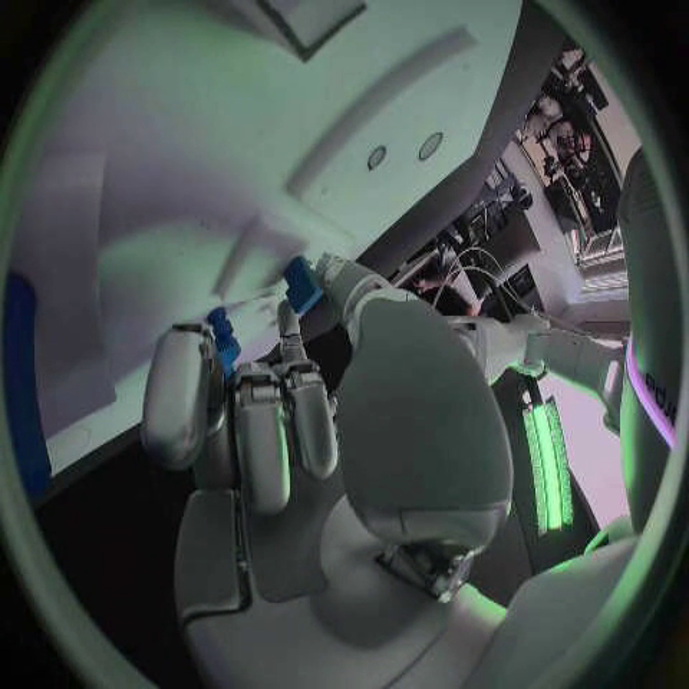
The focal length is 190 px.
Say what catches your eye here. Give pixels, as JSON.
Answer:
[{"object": "board", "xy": [172, 172]}]

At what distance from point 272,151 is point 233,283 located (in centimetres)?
6.1

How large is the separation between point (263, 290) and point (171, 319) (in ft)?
0.210

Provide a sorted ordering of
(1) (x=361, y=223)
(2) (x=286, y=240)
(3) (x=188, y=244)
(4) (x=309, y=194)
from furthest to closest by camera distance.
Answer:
1. (1) (x=361, y=223)
2. (2) (x=286, y=240)
3. (4) (x=309, y=194)
4. (3) (x=188, y=244)

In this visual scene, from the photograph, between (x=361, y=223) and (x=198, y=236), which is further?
(x=361, y=223)

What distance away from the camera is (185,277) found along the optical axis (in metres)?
0.072

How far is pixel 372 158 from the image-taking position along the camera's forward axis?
0.084 meters

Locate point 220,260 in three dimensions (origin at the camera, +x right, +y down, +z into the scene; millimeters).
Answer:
(-61, -34, 84)

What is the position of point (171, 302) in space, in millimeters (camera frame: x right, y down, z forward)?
(-85, -17, 75)

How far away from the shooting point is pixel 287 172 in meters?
0.070

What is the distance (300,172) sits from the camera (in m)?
0.073

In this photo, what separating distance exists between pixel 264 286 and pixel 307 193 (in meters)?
0.064

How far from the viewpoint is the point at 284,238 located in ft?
0.335

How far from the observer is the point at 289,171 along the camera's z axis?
0.228ft

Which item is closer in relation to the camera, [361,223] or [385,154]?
[385,154]

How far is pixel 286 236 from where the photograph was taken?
101 mm

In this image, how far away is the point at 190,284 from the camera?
0.258 feet

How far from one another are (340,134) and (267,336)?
0.710 ft
